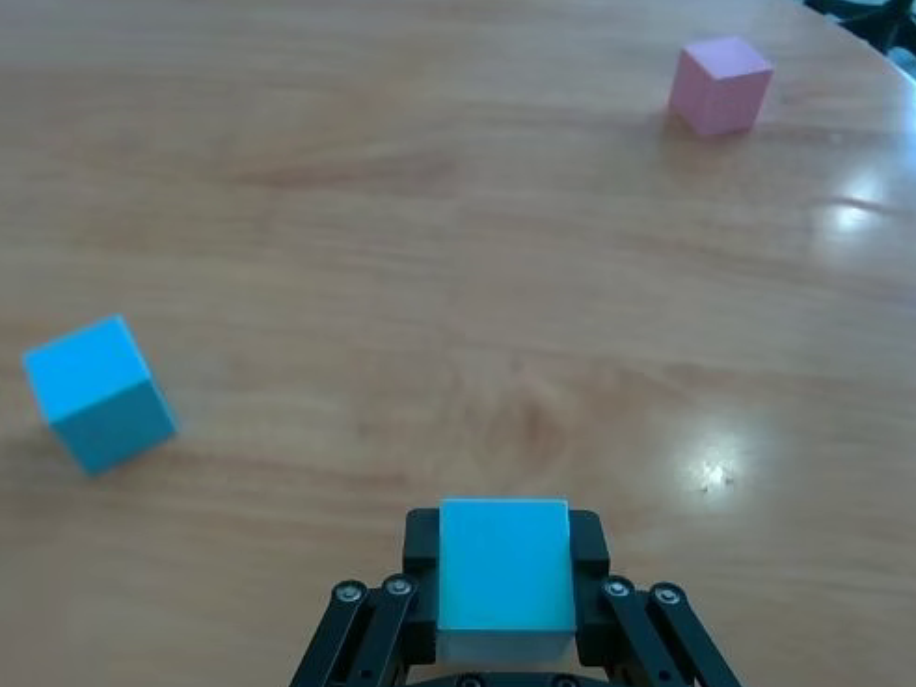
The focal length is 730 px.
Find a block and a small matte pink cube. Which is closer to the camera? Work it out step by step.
Block: pixel (99, 399), depth ≈ 20.9 cm
Small matte pink cube: pixel (719, 86), depth ≈ 31.6 cm
Compare the depths: 20.9 < 31.6
Answer: block
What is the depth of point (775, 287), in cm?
27.7
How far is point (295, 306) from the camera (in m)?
0.27
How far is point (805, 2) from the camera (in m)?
1.88
